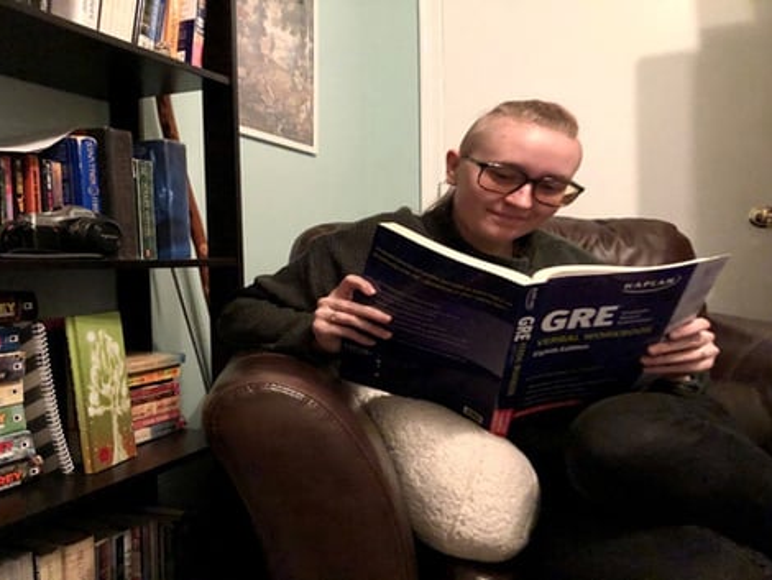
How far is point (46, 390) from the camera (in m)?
1.07
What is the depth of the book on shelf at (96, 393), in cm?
113.4
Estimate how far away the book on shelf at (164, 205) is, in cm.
126.9
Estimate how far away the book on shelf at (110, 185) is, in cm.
115.5
